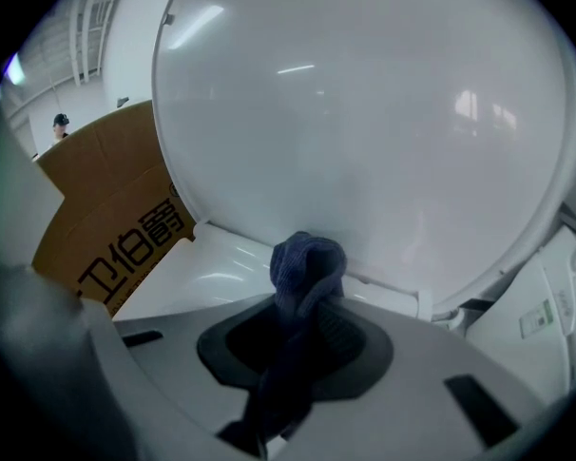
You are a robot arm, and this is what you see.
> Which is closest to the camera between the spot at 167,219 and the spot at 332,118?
the spot at 332,118
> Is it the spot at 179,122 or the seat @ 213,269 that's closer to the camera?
the spot at 179,122
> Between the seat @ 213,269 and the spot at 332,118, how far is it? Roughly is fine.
20cm
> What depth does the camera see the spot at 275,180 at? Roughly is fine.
12cm
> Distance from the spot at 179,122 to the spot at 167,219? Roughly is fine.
23cm
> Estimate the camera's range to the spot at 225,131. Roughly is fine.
10cm
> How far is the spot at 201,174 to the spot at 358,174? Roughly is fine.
17cm
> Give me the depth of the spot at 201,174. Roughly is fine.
15cm
